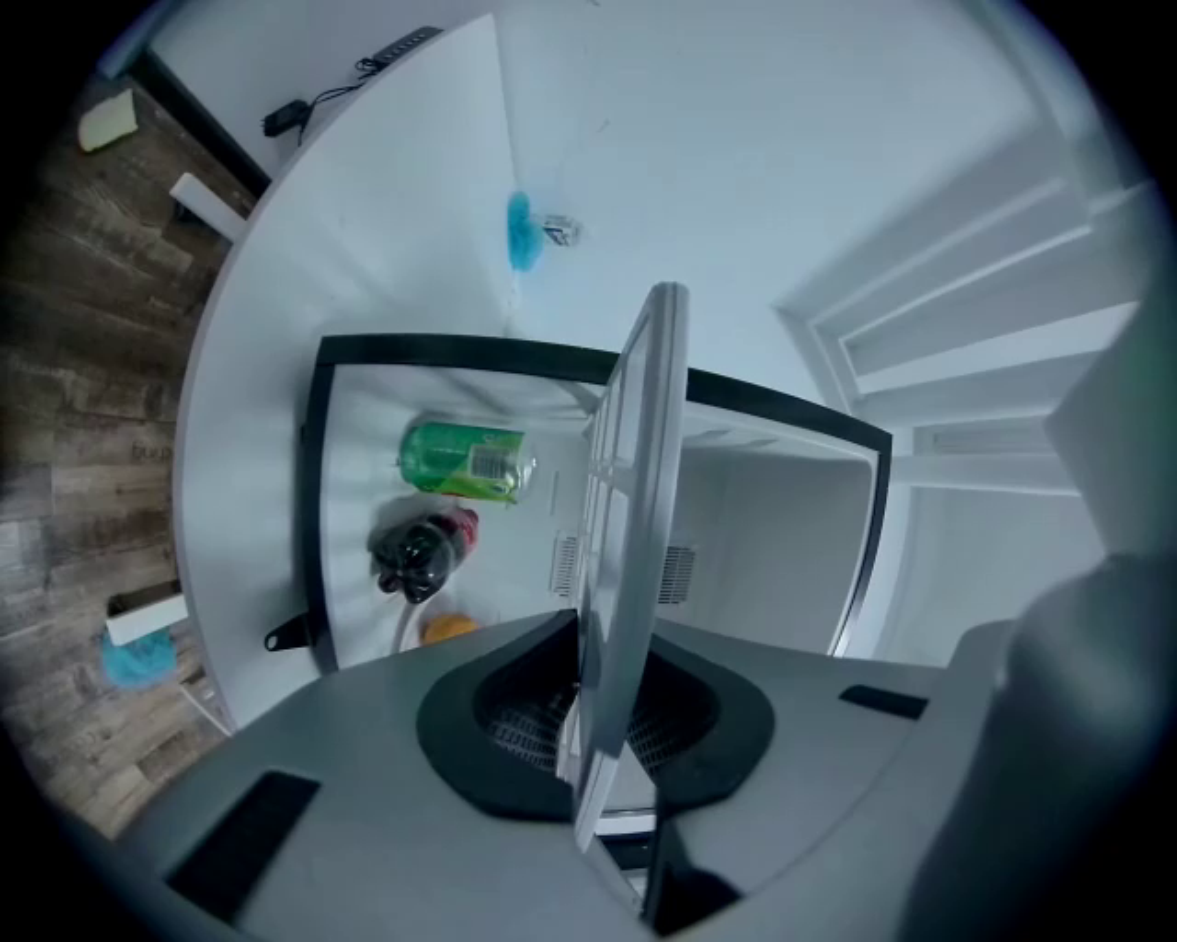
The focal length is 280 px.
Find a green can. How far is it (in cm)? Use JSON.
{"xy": [460, 457], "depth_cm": 20.8}
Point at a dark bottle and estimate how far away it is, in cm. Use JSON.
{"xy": [422, 547], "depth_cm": 18.3}
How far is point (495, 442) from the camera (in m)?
0.21
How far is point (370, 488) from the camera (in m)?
0.18
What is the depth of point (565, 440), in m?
0.35
